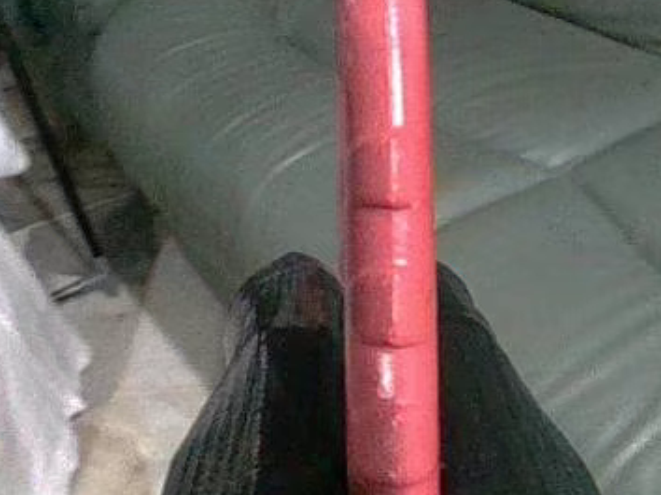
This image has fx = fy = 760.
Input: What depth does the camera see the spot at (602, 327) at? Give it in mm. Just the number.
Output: 589
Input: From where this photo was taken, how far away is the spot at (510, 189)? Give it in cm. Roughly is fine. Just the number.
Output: 70
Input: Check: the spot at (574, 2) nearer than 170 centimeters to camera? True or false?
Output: true
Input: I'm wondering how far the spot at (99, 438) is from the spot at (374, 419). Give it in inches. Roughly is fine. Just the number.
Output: 41
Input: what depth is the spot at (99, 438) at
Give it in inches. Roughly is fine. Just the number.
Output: 40
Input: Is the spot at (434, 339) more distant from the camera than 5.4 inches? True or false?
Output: false
